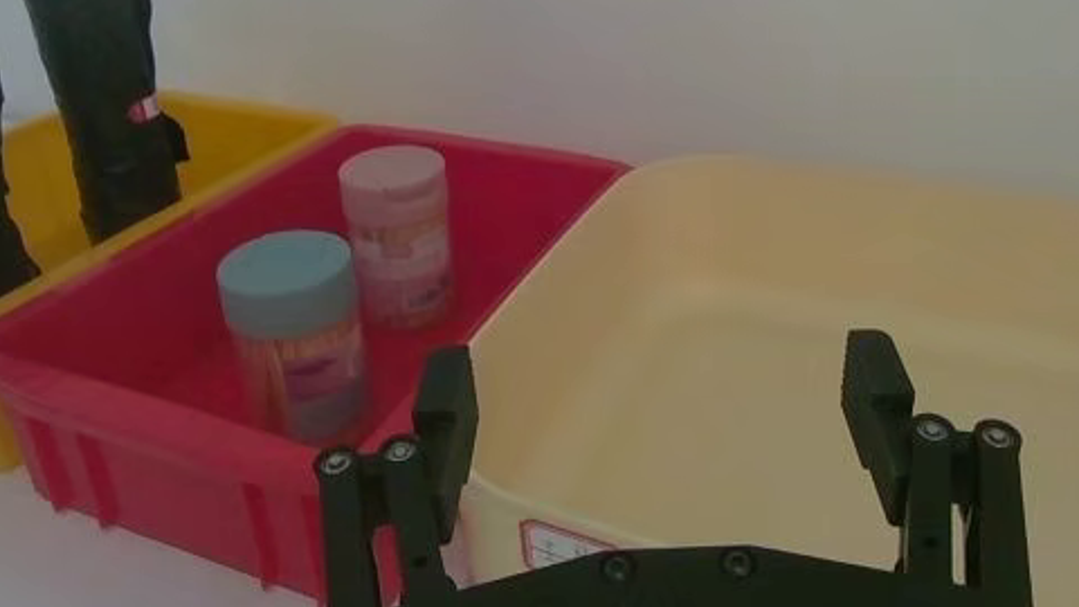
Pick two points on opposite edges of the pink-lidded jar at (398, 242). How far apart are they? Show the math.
Real size ≈ 8.6 cm
Edge pixels: (390, 147), (405, 326)
Size in the image = √((405 − 390)² + (326 − 147)²) = 180 px
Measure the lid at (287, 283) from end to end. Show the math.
Real size ≈ 4.6 cm
Edge pixels: (221, 295), (352, 273)
Size in the image = √((352 − 221)² + (295 − 273)²) = 133 px
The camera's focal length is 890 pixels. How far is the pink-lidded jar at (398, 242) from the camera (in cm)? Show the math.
Distance from the camera = focal length × real size / size in the image = 890 × 8.6 / 180 = 42.5 cm
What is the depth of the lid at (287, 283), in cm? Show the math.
Distance from the camera = focal length × real size / size in the image = 890 × 4.6 / 133 = 30.8 cm
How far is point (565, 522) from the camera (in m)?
0.231
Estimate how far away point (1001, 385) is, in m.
0.392
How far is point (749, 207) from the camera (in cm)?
44.3
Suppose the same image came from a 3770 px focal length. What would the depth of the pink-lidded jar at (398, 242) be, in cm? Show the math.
Distance from the camera = focal length × real size / size in the image = 3770 × 8.6 / 180 = 180.1 cm
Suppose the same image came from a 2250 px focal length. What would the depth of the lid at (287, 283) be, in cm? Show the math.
Distance from the camera = focal length × real size / size in the image = 2250 × 4.6 / 133 = 77.8 cm
